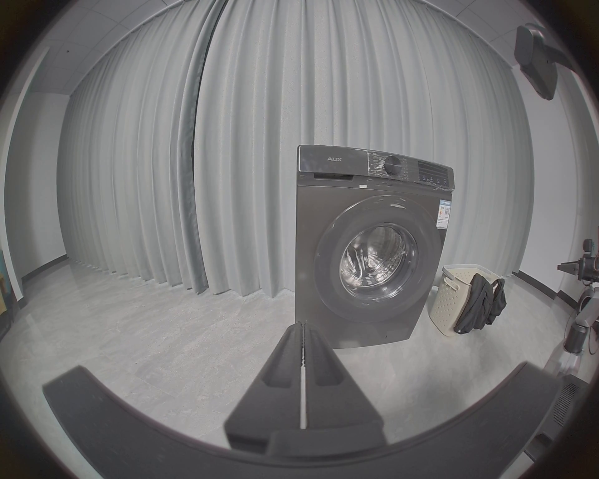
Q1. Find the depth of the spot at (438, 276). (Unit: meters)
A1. about 1.059 meters

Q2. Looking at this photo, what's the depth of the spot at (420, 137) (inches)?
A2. about 30.8 inches

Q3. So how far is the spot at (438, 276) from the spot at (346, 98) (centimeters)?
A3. about 149.5 centimeters

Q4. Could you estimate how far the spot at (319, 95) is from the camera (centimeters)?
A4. about 78.8 centimeters

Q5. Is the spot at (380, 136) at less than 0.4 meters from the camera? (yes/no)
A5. no

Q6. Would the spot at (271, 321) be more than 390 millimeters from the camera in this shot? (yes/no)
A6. yes

